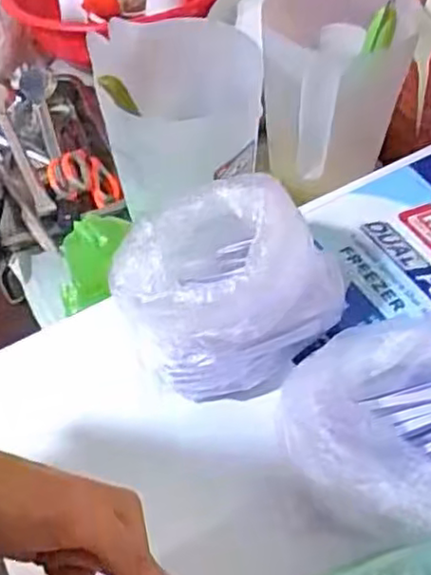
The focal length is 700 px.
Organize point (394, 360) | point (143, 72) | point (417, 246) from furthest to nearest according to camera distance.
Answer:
1. point (143, 72)
2. point (417, 246)
3. point (394, 360)

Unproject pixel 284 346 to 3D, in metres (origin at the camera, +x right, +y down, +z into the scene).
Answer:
(0.056, 0.048, 0.571)

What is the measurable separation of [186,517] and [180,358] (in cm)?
11.9

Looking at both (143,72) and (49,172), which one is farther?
(49,172)

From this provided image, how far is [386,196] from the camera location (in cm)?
71.4

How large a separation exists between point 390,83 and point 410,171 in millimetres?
116

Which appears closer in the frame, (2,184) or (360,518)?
(360,518)

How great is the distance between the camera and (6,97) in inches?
36.64

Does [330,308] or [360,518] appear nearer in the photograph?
[360,518]

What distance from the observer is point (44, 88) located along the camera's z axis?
973 mm

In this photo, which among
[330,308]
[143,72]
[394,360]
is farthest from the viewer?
[143,72]

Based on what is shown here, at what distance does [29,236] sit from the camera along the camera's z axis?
860 millimetres

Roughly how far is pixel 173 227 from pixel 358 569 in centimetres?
29.4

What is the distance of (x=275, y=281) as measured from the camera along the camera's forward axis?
51.0cm

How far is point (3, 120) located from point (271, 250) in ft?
1.911

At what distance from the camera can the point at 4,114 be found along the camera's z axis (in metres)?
0.935

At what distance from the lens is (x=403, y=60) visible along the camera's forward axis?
29.29 inches

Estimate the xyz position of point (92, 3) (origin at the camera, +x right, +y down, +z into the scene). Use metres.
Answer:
(-0.203, -0.469, 1.129)

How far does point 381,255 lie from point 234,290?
0.227m

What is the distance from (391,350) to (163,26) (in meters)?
0.418

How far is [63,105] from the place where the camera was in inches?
40.72

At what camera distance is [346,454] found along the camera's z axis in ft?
1.550

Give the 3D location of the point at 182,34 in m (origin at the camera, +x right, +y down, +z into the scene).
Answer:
(-0.034, -0.267, 0.725)
